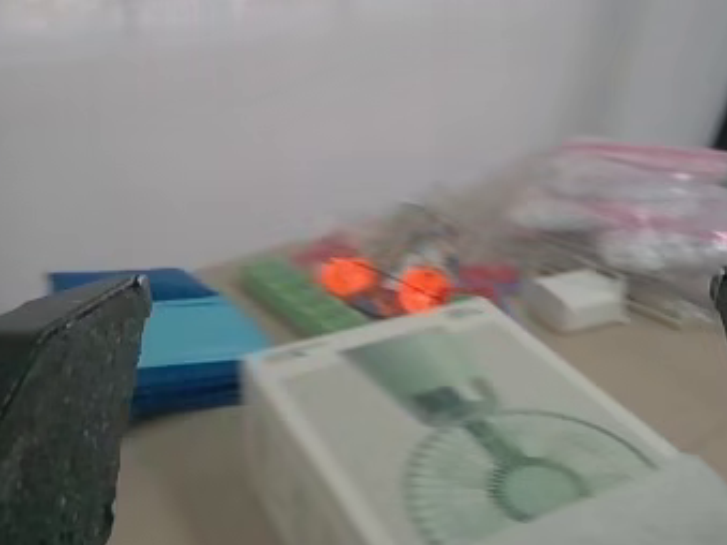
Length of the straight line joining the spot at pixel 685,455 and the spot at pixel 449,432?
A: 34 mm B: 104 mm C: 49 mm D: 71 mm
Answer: B
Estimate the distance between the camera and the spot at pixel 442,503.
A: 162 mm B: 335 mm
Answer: B
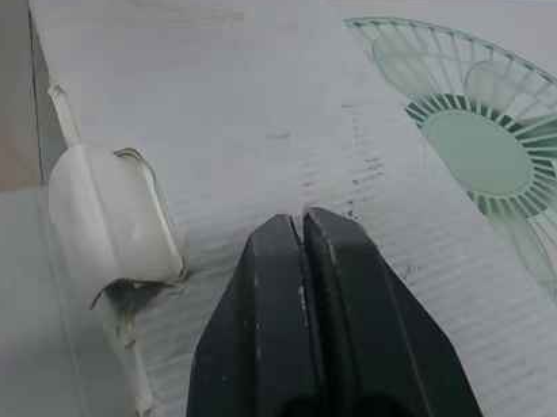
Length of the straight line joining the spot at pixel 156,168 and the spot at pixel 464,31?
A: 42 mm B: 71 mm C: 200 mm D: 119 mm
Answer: D
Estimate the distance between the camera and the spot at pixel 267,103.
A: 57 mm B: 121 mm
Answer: B
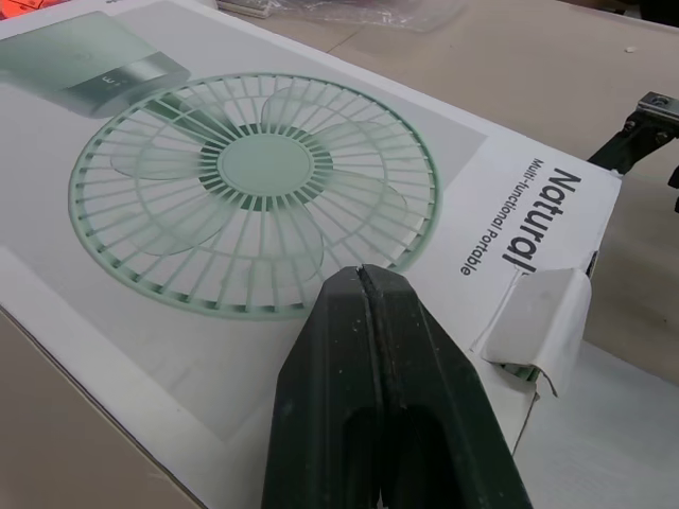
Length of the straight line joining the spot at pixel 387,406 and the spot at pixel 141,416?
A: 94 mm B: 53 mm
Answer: B
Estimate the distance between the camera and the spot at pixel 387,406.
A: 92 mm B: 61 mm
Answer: B
